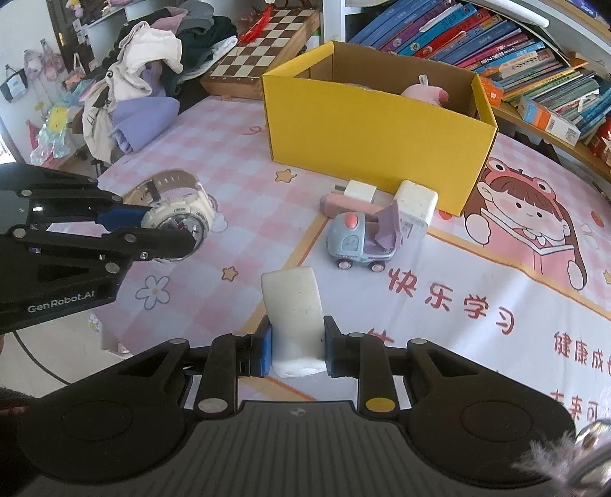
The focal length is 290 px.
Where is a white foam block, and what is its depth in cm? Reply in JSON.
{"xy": [292, 306], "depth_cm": 13.2}
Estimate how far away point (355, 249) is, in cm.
23.1
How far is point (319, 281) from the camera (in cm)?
24.5
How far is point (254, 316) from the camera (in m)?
0.229
